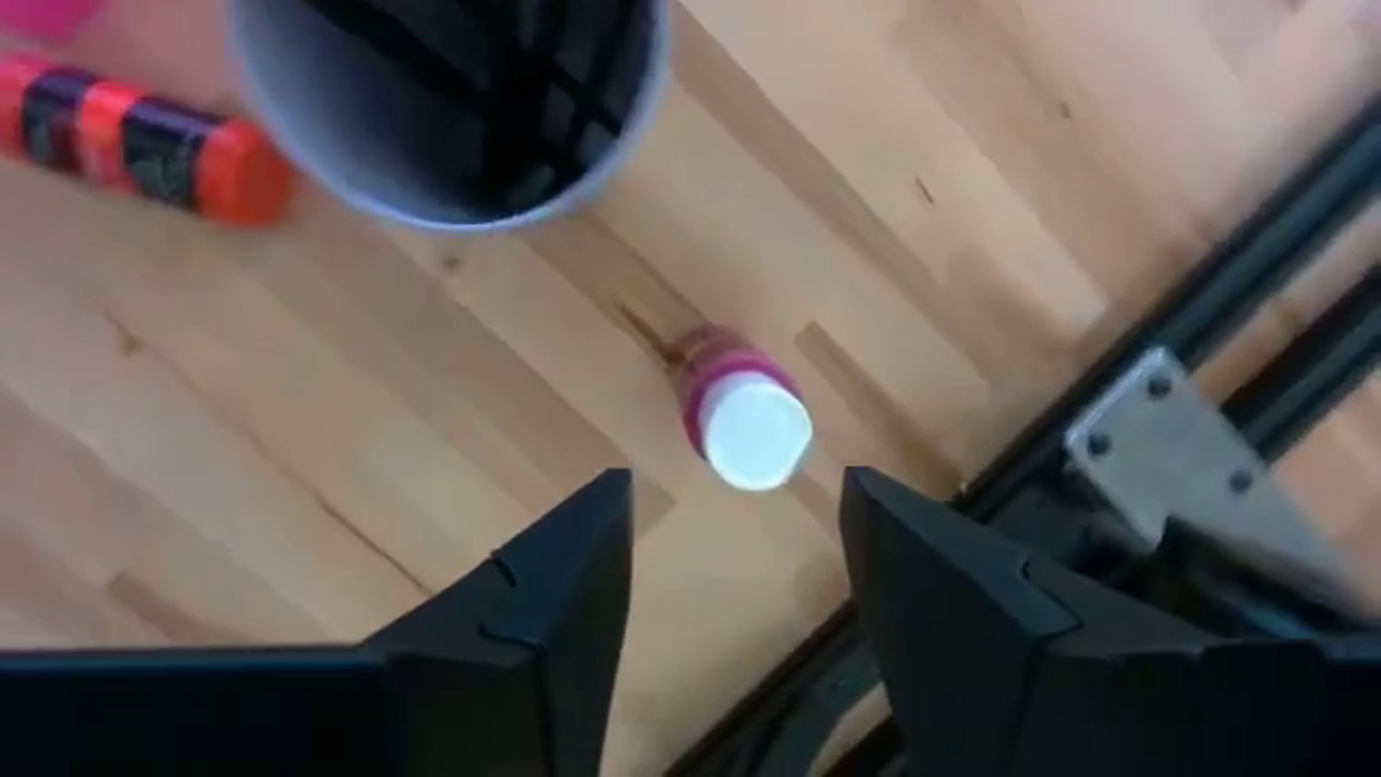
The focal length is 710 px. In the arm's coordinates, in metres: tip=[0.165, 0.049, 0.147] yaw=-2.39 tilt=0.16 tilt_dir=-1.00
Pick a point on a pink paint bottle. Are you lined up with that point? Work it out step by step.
Pink paint bottle: pixel (745, 417)
Where the gripper would land: (723, 410)
Gap right in the image ≈ 0.005 m
Gap up in the image ≈ -0.002 m
Image right, in the arm's axes = (cos(yaw), sin(yaw)) = (cos(-2.39), sin(-2.39)) = (-0.731, -0.683)
Image up, in the arm's axes = (-sin(yaw), cos(yaw)) = (0.683, -0.731)
Move = gap right * image right + gap up * image up = 0.005 * (-0.731, -0.683) + (-0.002) * (0.683, -0.731) = (-0.005, -0.002) m
Target = tip + move = (0.165, 0.049) + (-0.005, -0.002) = (0.160, 0.047) m
Length of the move = sqrt((-0.005)^2 + (-0.002)^2) = 0.005 m
Lined up (within 0.02 m)? 0.005 < 0.02, so yes
